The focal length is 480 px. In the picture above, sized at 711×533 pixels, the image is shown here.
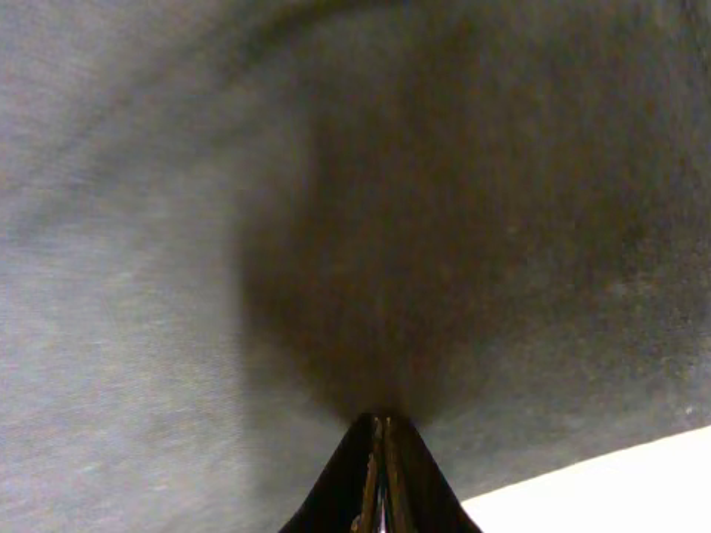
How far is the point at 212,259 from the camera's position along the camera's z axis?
0.334ft

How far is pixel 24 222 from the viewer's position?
10.7cm

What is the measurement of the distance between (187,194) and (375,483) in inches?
2.53

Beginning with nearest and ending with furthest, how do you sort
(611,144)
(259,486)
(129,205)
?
(611,144) < (129,205) < (259,486)

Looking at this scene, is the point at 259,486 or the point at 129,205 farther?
the point at 259,486

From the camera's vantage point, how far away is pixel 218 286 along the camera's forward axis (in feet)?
0.341

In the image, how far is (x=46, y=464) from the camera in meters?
0.138

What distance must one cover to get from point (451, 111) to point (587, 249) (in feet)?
0.119

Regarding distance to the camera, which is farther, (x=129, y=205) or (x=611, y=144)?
(x=129, y=205)

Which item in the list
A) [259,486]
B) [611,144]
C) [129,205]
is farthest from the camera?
[259,486]

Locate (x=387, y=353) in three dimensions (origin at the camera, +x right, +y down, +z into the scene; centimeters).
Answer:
(0.7, 1.9, 10.3)

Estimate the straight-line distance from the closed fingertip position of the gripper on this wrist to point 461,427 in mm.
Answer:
24

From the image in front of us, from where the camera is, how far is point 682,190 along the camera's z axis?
81mm

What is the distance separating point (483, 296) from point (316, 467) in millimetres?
62

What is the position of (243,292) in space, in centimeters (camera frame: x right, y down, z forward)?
(-2.4, 0.5, 10.4)

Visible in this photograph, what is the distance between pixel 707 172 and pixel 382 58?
0.195ft

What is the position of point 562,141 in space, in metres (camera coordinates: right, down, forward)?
(0.036, -0.022, 0.081)

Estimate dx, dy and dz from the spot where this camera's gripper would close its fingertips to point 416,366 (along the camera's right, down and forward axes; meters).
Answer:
(0.008, -0.013, 0.009)

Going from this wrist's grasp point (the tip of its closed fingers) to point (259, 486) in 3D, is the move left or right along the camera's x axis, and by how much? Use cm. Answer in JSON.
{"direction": "left", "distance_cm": 3.0}

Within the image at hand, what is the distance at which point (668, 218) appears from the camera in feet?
0.274

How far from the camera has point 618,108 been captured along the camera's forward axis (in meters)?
0.078

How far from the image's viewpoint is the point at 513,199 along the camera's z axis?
8.6 cm

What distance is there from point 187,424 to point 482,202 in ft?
0.295

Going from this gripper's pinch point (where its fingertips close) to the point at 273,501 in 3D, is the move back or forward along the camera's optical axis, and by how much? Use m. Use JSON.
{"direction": "forward", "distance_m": 0.034}

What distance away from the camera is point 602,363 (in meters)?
0.097

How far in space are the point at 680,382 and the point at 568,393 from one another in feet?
0.075

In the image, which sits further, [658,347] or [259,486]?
[259,486]
